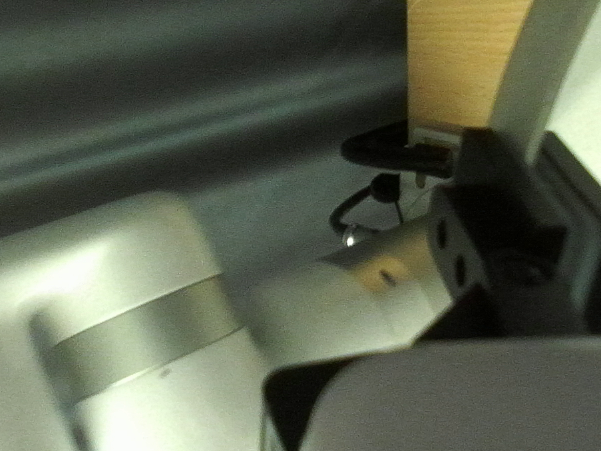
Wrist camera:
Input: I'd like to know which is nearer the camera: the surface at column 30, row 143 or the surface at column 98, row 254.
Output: The closer one is the surface at column 98, row 254.
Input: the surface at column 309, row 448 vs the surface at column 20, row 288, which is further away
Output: I think the surface at column 20, row 288.
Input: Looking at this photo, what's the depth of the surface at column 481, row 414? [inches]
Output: The surface at column 481, row 414 sits about 3.0 in away.
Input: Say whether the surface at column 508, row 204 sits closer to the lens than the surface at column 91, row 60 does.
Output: Yep.
